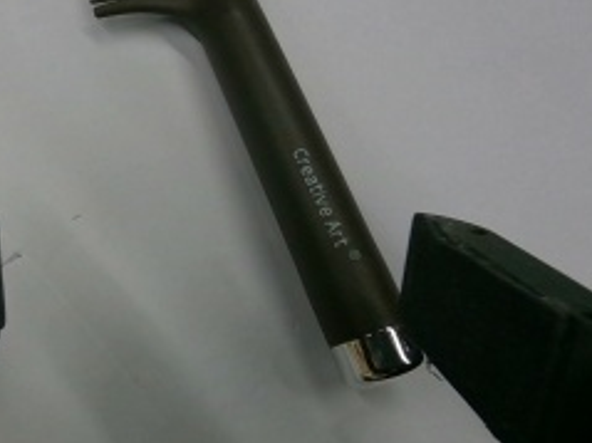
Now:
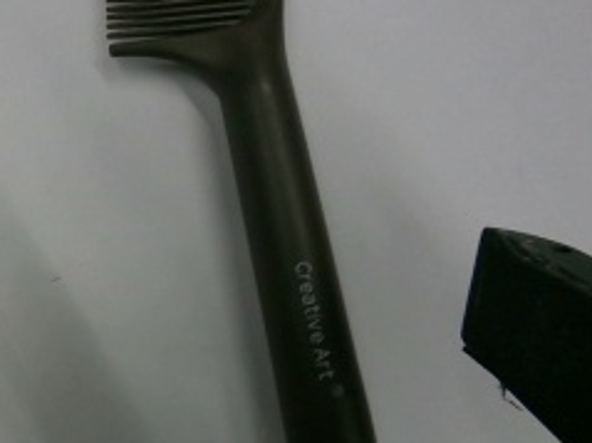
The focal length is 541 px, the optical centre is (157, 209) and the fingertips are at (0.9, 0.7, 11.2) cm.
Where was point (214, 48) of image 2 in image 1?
out of view
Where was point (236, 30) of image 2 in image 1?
out of view
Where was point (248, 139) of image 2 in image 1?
[230, 60]
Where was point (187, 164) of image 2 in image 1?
[180, 101]
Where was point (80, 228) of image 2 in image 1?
[92, 171]
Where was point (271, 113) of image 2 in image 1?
[245, 32]
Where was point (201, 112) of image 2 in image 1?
[186, 56]
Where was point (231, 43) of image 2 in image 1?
out of view
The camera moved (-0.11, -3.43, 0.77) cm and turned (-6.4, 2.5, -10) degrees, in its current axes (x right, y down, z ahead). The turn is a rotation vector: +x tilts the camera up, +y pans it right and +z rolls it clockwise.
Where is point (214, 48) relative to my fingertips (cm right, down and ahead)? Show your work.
Same point in image 1: out of view, so can't triangulate
Depth: about 13.4 cm
Right of the camera = (x - centre x) * depth / focal length = (214 - 157) * 13.4 / 541 = 1.4 cm
Down from the camera = (y - centre y) * depth / focal length = (48 - 209) * 13.4 / 541 = -4.0 cm
Offset = (right, down, depth) - fingertips = (1.4, -4.0, 13.4) - (0.9, 0.7, 11.2) = (0.5, -4.7, 2.2) cm
Between the fingers? no
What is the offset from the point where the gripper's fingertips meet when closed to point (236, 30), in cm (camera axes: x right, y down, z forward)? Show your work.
Same point in image 1: out of view, so can't triangulate
Depth: about 13.5 cm
Right of the camera = (x - centre x) * depth / focal length = (236 - 157) * 13.5 / 541 = 2.0 cm
Down from the camera = (y - centre y) * depth / focal length = (30 - 209) * 13.5 / 541 = -4.5 cm
Offset = (right, down, depth) - fingertips = (2.0, -4.5, 13.5) - (0.9, 0.7, 11.2) = (1.1, -5.2, 2.3) cm
Between the fingers? no
